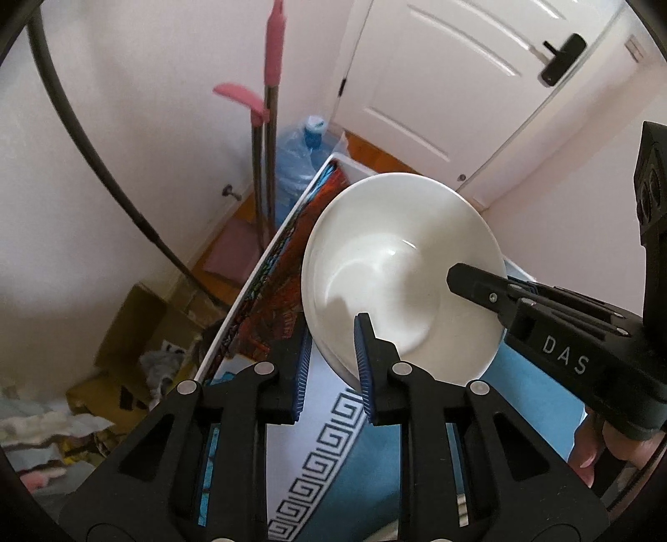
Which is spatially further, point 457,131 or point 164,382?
point 457,131

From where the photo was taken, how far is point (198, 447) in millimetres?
53

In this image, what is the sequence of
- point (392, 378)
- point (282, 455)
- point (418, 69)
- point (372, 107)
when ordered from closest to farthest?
1. point (392, 378)
2. point (282, 455)
3. point (418, 69)
4. point (372, 107)

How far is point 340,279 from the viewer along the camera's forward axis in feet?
0.491

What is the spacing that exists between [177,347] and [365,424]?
0.777 meters

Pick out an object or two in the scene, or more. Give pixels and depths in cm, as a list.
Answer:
- white bowl (396,267): 16.0 cm
- blue cloth (521,396): 16.6 cm

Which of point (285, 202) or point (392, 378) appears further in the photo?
point (285, 202)

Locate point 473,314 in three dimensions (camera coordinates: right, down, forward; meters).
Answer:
(0.089, 0.031, 0.143)

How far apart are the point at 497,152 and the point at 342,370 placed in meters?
1.162

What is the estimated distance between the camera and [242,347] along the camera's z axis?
125mm

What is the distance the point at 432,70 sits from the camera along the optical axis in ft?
2.463

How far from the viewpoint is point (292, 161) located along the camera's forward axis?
67.6 cm

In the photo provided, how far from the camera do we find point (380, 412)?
6.7 cm

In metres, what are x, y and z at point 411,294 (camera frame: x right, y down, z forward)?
(0.051, 0.019, 0.159)

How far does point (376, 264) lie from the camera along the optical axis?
0.157 m

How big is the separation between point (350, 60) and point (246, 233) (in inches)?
35.48

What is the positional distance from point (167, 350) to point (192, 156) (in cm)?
60.5

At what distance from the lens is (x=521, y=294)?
0.108m
